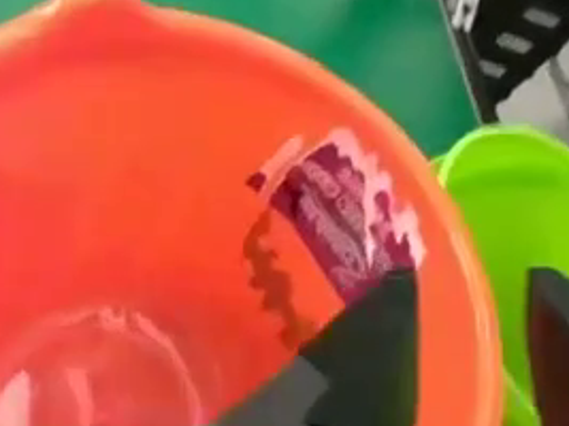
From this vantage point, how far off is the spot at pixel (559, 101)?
2.369 metres.

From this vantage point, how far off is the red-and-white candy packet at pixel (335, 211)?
0.249 metres.

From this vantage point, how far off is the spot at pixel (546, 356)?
0.089 metres.

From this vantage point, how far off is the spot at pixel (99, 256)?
0.266 metres.

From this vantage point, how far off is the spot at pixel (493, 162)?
0.311 metres.

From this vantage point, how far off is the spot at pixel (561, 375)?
0.082 metres.

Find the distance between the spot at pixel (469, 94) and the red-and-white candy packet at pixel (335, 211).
0.296 metres.

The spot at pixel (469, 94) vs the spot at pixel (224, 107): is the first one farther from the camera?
Yes.

